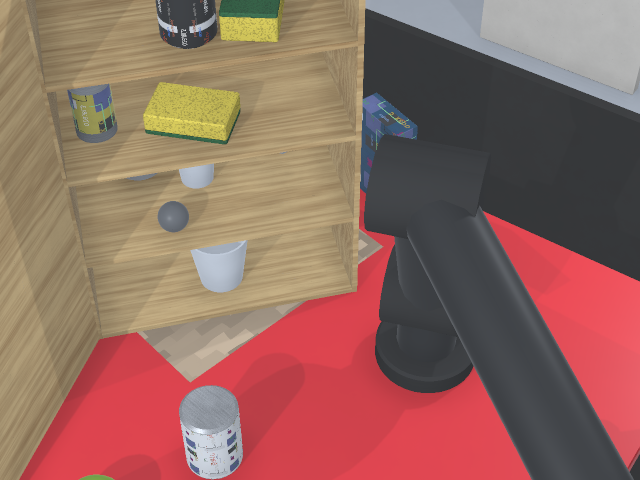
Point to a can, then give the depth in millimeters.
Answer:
[211, 431], 1364 millimeters

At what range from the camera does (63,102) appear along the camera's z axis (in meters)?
1.494

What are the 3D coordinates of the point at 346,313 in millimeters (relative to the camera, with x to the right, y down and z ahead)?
(39, 108, 1635)

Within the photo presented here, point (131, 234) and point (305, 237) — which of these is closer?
point (131, 234)

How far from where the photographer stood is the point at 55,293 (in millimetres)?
1426

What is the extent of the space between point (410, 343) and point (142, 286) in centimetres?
42.1

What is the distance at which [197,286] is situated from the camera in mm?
1662

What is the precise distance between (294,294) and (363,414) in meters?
0.230

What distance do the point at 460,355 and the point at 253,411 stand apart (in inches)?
11.56

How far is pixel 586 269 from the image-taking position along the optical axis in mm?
1694

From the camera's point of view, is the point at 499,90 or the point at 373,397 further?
the point at 499,90

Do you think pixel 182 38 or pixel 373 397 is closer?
pixel 182 38

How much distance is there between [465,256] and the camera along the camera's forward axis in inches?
44.20

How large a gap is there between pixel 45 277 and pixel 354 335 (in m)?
0.457

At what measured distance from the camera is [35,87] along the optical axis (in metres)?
1.261

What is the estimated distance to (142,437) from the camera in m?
1.487

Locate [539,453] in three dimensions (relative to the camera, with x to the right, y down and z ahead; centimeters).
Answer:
(20.1, 19.6, 102.5)

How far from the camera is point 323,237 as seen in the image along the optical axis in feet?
5.682

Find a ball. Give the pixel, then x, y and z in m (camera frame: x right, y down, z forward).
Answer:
(173,216), at (-0.197, -0.032, 1.502)
